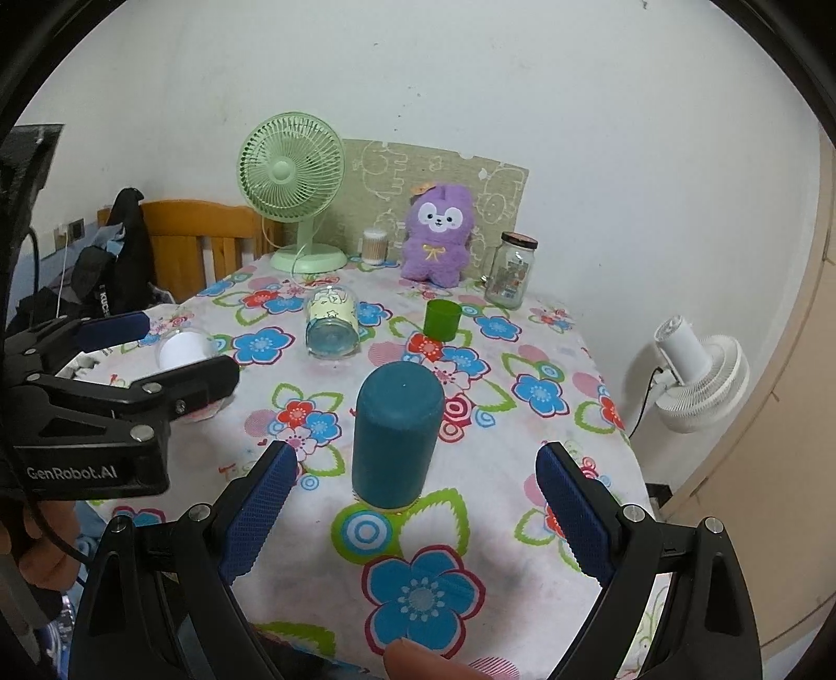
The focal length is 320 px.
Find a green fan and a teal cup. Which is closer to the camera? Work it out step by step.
Green fan: at (293, 183), depth ≈ 48.8 cm
Teal cup: at (396, 433), depth ≈ 17.9 cm
Compare the depths: 17.9 < 48.8
Closer to the camera: teal cup
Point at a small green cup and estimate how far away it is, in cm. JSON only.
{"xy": [442, 319], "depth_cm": 45.3}
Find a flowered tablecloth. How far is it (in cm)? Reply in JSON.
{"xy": [418, 586], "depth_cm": 18.4}
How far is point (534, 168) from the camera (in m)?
0.588
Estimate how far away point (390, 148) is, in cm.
61.6
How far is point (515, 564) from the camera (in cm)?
20.4
